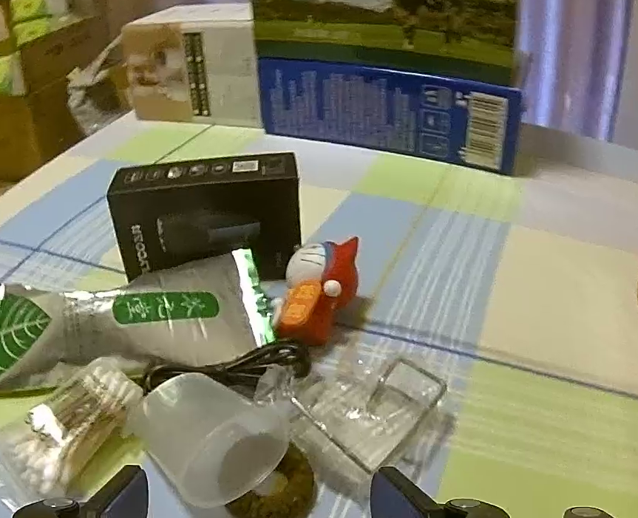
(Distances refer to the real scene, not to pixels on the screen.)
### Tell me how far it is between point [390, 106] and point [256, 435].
Estimated: 16.2 inches.

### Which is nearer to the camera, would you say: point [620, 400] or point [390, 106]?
Point [620, 400], by the look of it.

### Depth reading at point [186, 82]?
Point [186, 82] sits about 25.0 inches away.

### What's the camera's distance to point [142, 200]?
Point [142, 200] sits about 13.8 inches away.

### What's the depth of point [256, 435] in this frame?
9.0 inches from the camera.

